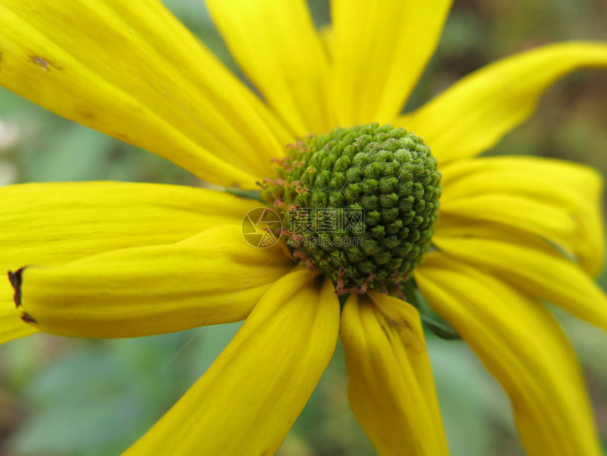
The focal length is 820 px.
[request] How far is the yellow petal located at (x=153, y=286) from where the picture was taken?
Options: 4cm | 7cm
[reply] 7cm
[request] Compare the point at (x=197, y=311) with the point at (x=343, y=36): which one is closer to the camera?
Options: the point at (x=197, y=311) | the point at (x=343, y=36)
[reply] the point at (x=197, y=311)
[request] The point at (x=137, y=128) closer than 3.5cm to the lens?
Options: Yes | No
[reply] No
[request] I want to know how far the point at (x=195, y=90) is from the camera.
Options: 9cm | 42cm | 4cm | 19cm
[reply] 9cm
